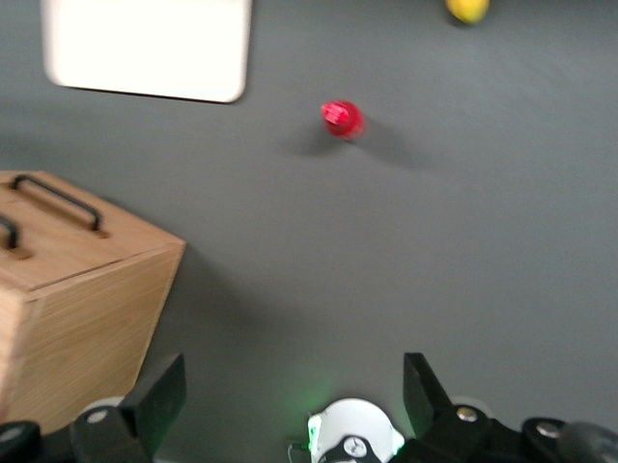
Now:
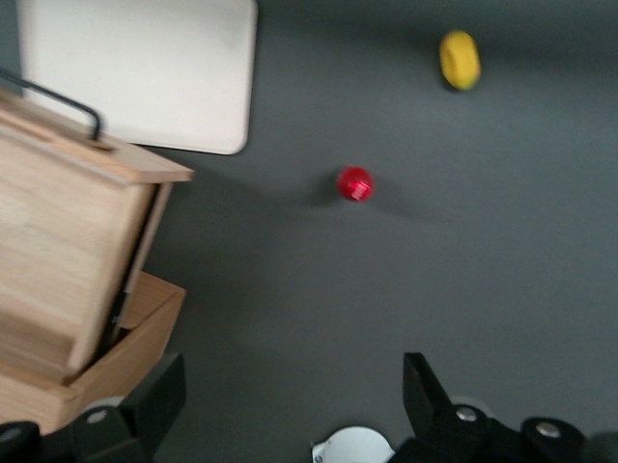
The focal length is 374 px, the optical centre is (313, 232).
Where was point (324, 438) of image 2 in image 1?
[321, 409]
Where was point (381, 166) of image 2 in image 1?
[381, 111]
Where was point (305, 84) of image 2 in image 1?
[302, 26]
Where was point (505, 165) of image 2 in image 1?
[521, 107]
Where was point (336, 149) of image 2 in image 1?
[333, 93]
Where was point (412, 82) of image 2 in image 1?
[414, 18]
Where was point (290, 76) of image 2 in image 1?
[286, 19]
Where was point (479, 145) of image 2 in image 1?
[490, 85]
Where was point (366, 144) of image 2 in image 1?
[365, 87]
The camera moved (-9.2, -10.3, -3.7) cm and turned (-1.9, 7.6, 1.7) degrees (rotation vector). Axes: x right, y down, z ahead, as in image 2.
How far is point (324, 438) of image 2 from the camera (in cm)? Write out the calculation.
Same point in image 1: (321, 409)
Lens distortion: small
Without the rotation = (321, 409) rotated by (1.9, -7.6, -1.7) degrees = (277, 395)
Shift in x = 277 - 324 = -47 px
Pixels from centre = 277 - 313 = -36 px
Depth = (focal length · move right - pixels from centre · move ahead) / shift = (374 · (-9.2) - (-36) · (-3.7)) / (-47) = (-3440.8 - 133.2) / (-47) = -3574 / (-47) = 76.0 cm
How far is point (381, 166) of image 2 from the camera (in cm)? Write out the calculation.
Same point in image 1: (381, 111)
Lens distortion: small
Without the rotation = (381, 111) rotated by (1.9, -7.6, -1.7) degrees = (327, 98)
Shift in y = 98 - 166 = -68 px
Pixels from centre = 98 - 232 = -134 px
Depth = (focal length · move down - pixels from centre · move ahead) / shift = (374 · (-10.3) - (-134) · (-3.7)) / (-68) = (-3852.2 - 495.8) / (-68) = -4348 / (-68) = 63.9 cm
